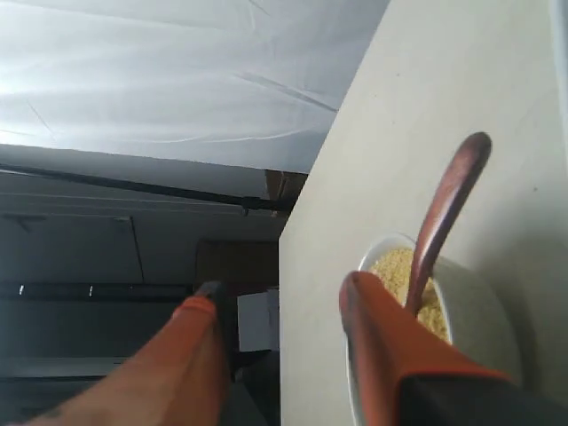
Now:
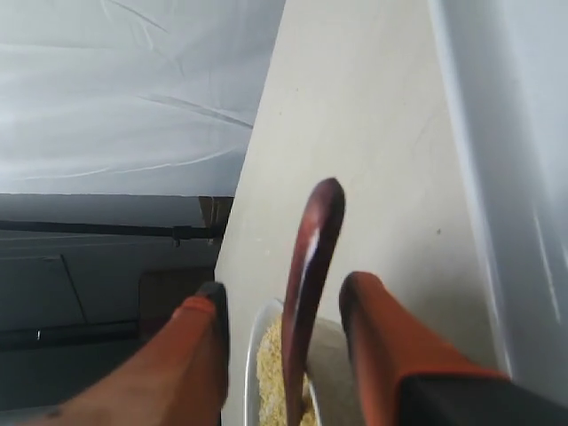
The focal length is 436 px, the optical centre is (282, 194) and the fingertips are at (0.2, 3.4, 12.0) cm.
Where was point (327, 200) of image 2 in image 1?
[477, 147]
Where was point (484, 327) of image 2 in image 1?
out of view
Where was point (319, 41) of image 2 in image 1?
[428, 33]
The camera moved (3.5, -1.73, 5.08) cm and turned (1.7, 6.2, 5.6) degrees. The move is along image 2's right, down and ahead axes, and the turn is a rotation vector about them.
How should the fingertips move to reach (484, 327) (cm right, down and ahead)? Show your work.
Same point in image 1: out of view, so can't triangulate
Depth ~ 13.9 cm
Right of the camera = (x - centre x) * depth / focal length = (484 - 282) * 13.9 / 436 = 6.4 cm
Down from the camera = (y - centre y) * depth / focal length = (327 - 194) * 13.9 / 436 = 4.2 cm
Offset = (right, down, depth) - fingertips = (6.4, 4.2, 13.9) - (0.2, 3.4, 12.0) = (6.2, 0.8, 1.9) cm
If I closed now, would that point be between the fingertips? no
